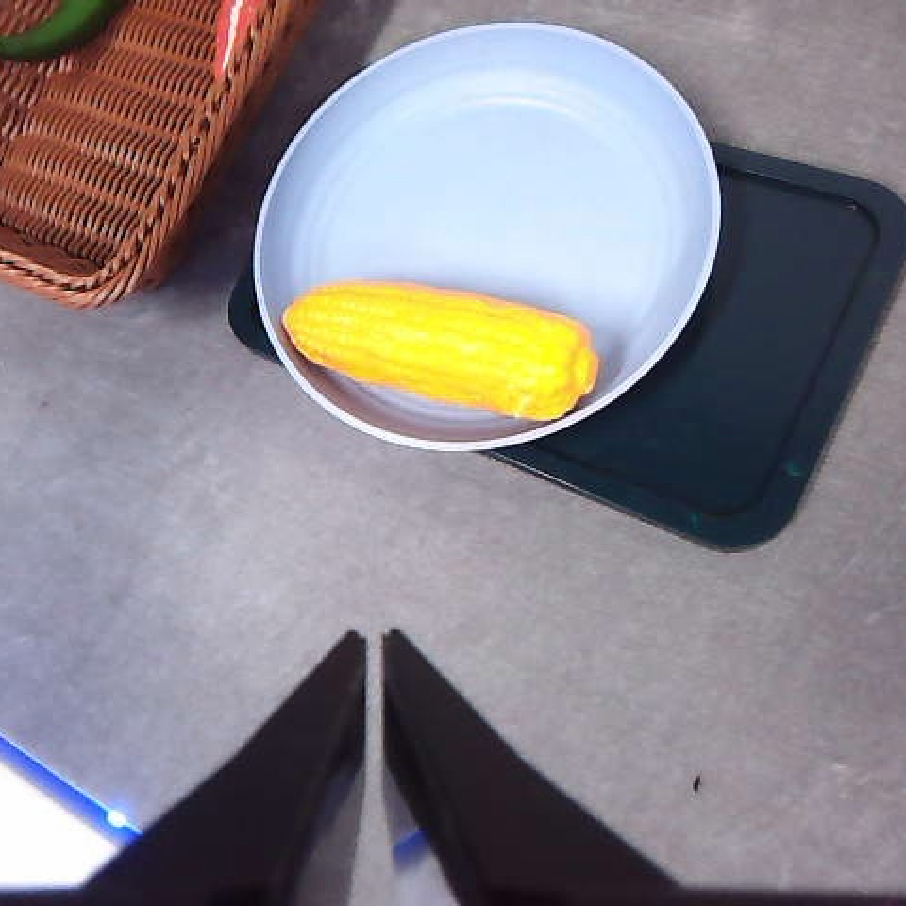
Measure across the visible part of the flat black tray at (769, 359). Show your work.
Real size ≈ 16.4 cm
Opposite edges: (629, 512), (786, 161)
Apparent size = sqrt((786 - 629)^2 + (512 - 161)^2) = 385 px
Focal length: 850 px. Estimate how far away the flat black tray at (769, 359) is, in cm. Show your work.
Distance from the camera = focal length * real size / apparent size = 850 * 16.4 / 385 = 36.2 cm
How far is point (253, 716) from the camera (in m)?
0.37
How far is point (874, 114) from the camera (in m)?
0.36
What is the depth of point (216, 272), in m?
0.43
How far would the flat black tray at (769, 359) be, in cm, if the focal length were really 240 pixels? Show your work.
Distance from the camera = focal length * real size / apparent size = 240 * 16.4 / 385 = 10.2 cm
